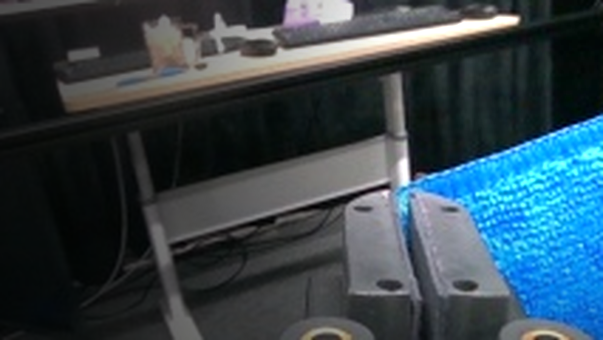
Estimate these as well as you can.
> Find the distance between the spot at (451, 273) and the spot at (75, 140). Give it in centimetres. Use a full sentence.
The direct distance between the spot at (451, 273) and the spot at (75, 140) works out to 96 cm.
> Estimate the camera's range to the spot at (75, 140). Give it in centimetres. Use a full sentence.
The distance from the camera to the spot at (75, 140) is 96 cm.
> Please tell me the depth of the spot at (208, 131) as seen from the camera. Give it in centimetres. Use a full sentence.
Looking through the camera, the spot at (208, 131) is about 205 cm away.
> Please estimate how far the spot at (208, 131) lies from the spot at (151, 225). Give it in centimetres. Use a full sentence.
Between the spot at (208, 131) and the spot at (151, 225), the distance is 52 cm.
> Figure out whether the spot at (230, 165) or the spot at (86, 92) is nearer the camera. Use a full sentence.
The spot at (86, 92) and the spot at (230, 165) differ in depth, and the closer of them is the spot at (86, 92).
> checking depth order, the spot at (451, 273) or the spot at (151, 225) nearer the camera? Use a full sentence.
Of the spot at (451, 273) and the spot at (151, 225), the shallower in depth is the spot at (451, 273).
